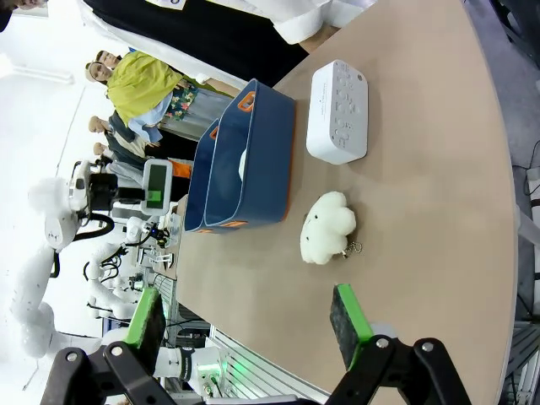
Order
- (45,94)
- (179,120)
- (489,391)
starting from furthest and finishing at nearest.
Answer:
(45,94), (179,120), (489,391)

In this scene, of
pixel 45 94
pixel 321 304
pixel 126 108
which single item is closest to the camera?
pixel 321 304

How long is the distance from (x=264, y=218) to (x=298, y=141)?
158 millimetres

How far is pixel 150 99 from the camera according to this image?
1858mm

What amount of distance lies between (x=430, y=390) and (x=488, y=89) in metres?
0.299

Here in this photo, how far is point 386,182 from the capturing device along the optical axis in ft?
1.168

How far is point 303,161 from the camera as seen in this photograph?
0.532 m

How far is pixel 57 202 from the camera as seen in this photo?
1.928 ft

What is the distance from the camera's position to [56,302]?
154.10 inches

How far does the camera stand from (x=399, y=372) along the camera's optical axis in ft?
0.290

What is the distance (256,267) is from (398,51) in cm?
46.7

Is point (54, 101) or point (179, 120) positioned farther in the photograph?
point (54, 101)

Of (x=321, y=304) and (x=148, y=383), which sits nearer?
(x=148, y=383)

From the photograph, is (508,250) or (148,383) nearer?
(148,383)

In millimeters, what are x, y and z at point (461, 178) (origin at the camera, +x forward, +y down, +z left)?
(264, -30, -191)

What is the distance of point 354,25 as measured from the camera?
460 mm

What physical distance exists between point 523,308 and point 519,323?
6.0 cm

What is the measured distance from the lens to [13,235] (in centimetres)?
372.5

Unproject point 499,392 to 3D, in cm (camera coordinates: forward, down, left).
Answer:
(17.4, 16.0, -20.0)

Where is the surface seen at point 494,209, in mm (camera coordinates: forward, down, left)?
(226, 1, -204)

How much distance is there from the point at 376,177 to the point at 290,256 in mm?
210

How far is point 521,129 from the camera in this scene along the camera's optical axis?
3.173 feet

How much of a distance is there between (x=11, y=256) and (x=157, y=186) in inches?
197.08
